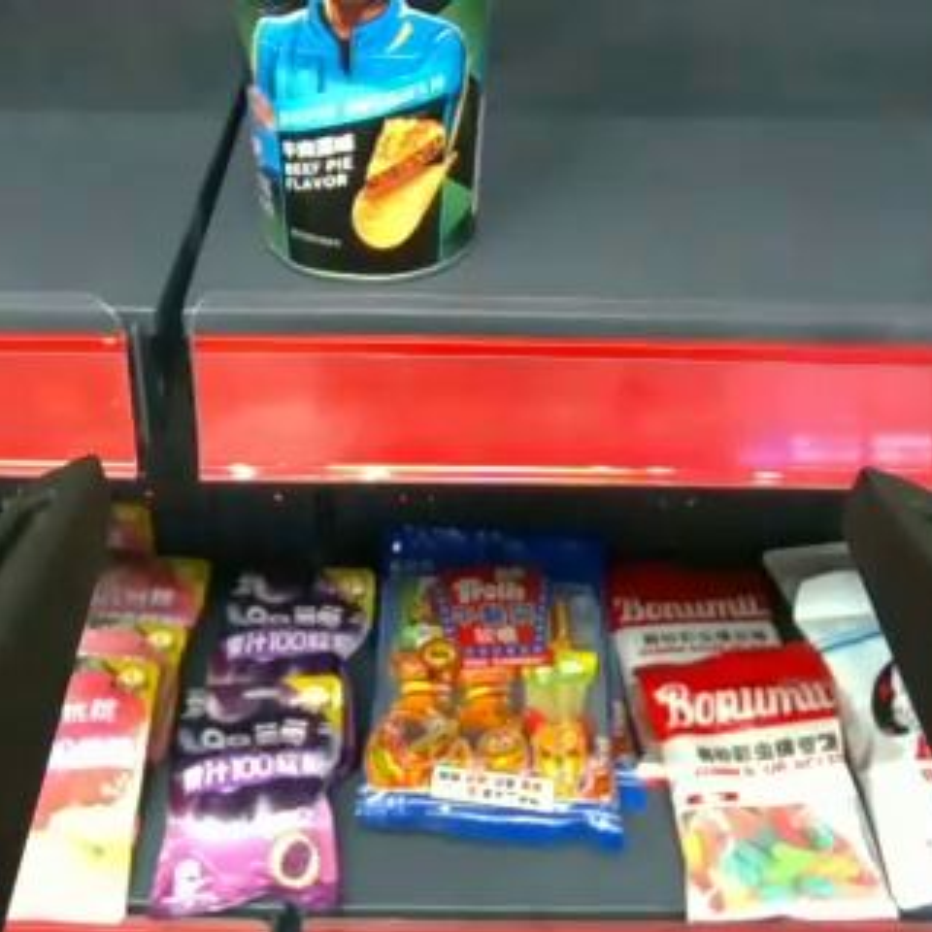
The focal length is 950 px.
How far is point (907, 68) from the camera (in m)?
0.38
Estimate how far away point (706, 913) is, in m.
0.55
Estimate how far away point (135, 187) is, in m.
0.29
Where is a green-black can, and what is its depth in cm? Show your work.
Pixel: (356, 132)
Endpoints: (254, 139), (479, 139)
Span in the image = 479 - 254 = 225 px
Physical span ≈ 5.7 cm
Depth = focal length * physical span / span in the image = 950 * 5.7 / 225 = 24.1 cm
